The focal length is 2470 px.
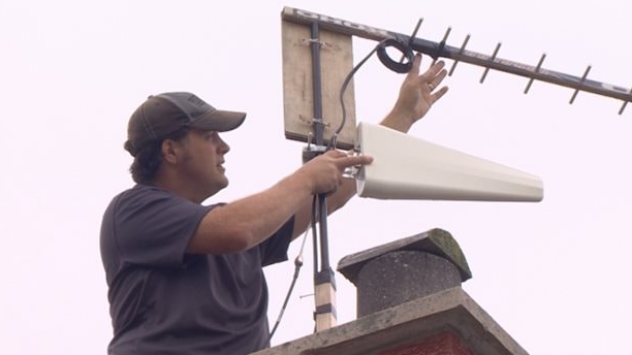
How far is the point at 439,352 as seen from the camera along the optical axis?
8.88m

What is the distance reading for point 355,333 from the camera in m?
8.78

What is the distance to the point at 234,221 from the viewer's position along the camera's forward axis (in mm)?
9382

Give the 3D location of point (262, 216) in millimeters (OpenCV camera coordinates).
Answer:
(-204, 148, 9456)

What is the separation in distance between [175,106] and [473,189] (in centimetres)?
132

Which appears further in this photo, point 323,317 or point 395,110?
point 395,110

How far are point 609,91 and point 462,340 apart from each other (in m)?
3.78

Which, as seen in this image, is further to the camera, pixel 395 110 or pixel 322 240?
pixel 395 110

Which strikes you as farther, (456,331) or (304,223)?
(304,223)

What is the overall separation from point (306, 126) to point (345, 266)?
964mm

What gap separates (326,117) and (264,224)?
75.3 inches

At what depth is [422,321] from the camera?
8717 millimetres

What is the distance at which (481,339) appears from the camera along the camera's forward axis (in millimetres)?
8939

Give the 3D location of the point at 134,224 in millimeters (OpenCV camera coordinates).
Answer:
(-718, 186, 9767)

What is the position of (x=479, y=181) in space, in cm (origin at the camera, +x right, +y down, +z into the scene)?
(70, 2, 1053)

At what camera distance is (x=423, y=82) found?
1206 centimetres

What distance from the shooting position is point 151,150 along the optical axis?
10513 mm

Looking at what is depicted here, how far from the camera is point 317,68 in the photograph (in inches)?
451

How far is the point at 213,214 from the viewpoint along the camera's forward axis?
947 centimetres

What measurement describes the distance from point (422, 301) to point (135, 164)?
229 centimetres

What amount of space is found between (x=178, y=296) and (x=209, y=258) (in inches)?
13.5
